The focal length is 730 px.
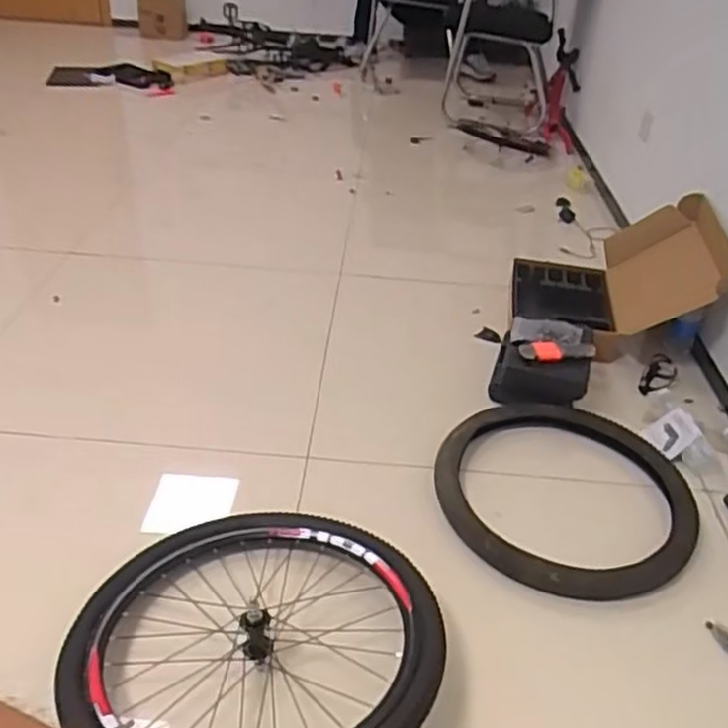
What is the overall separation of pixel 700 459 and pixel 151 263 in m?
1.561

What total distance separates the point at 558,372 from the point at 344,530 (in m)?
0.595

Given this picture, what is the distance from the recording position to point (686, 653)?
1.125 m

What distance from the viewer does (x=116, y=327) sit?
7.757 feet

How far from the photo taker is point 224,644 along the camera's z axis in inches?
41.38

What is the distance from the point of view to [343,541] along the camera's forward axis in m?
1.204

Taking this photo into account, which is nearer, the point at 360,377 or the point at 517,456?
the point at 517,456

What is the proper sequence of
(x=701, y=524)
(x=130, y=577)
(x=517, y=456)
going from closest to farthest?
(x=130, y=577) → (x=701, y=524) → (x=517, y=456)

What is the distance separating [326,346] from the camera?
7.096ft

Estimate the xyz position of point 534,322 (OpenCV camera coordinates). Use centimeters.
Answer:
(38.2, -9.2, 163.6)

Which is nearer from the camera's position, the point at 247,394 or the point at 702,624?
the point at 702,624

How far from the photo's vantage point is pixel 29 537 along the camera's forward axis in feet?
4.680

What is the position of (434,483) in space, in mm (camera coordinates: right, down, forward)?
(132, 223, 1364)

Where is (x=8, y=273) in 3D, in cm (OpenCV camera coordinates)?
(-106.8, -27.2, 219.5)

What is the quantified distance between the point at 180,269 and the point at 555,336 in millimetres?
1171

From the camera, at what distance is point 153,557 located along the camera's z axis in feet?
3.859

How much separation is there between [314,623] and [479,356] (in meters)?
1.028

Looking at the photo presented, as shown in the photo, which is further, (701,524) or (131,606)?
(701,524)

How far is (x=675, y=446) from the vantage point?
1.444 metres

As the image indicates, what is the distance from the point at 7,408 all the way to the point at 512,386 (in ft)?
3.482

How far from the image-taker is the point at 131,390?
243.0cm

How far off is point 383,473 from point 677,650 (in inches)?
22.84

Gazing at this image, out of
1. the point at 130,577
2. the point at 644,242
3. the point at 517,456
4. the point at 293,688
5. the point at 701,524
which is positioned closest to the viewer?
the point at 293,688
